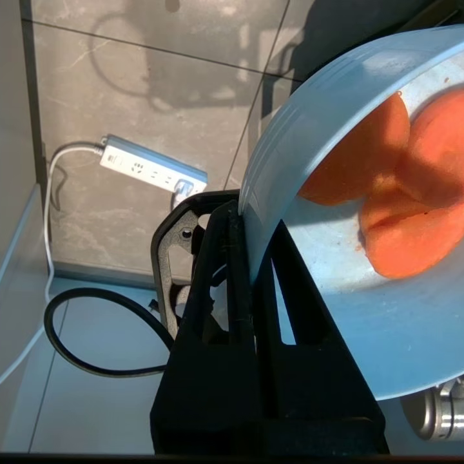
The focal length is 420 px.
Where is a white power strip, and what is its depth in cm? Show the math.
Position in the image: (153, 171)
Opposite edges: (104, 149), (205, 187)
Size in the image = √((205 − 104)² + (187 − 149)²) = 108 px
Actual size ≈ 20.8 cm
Distance = focal length × actual size / size in the image = 420 × 20.8 / 108 = 80.9 cm
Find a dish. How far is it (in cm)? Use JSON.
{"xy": [439, 335], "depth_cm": 15.1}
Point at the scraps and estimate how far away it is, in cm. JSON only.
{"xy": [414, 180], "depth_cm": 13.3}
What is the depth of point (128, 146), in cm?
79.1
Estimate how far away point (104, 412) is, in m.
0.868
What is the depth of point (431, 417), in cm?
57.1
